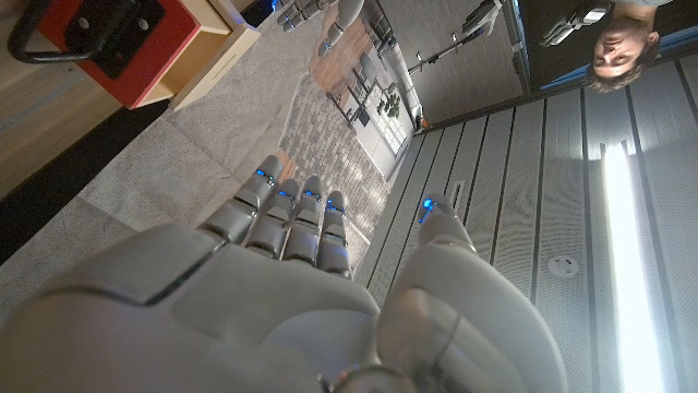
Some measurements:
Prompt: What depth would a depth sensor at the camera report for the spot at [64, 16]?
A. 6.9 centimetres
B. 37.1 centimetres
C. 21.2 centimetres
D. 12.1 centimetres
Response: C. 21.2 centimetres

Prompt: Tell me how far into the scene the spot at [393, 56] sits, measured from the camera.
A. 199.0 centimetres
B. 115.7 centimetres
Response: B. 115.7 centimetres

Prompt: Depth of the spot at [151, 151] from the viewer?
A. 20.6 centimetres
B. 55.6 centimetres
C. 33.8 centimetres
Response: B. 55.6 centimetres

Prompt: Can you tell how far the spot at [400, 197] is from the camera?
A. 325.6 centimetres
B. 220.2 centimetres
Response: B. 220.2 centimetres

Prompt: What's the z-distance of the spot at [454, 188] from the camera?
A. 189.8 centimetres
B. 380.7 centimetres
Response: A. 189.8 centimetres

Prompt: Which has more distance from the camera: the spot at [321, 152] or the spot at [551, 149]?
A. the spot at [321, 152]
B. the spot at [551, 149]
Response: B. the spot at [551, 149]

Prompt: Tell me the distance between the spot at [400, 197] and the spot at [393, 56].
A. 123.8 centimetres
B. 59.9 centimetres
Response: A. 123.8 centimetres

